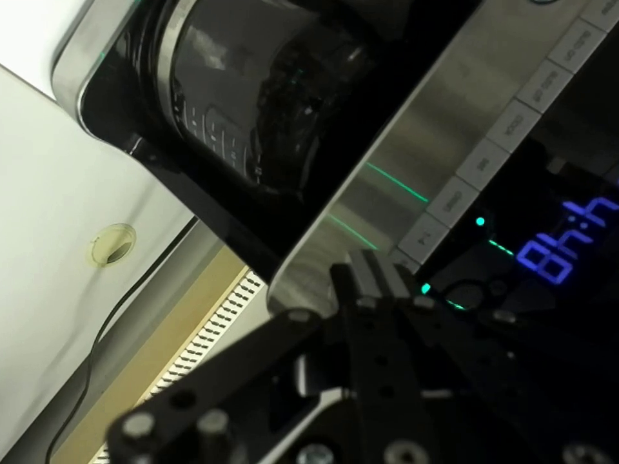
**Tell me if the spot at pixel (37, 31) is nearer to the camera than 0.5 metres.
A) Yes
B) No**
A

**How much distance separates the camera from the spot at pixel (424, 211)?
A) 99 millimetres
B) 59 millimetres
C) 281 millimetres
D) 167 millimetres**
D

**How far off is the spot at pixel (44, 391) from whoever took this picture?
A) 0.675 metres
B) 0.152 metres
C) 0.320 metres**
A

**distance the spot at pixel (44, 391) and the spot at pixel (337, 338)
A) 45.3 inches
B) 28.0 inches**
B

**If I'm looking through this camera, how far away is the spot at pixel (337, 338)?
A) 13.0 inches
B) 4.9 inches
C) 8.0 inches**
B

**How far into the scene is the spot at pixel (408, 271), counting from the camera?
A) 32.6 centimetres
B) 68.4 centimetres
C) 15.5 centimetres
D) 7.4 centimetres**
C

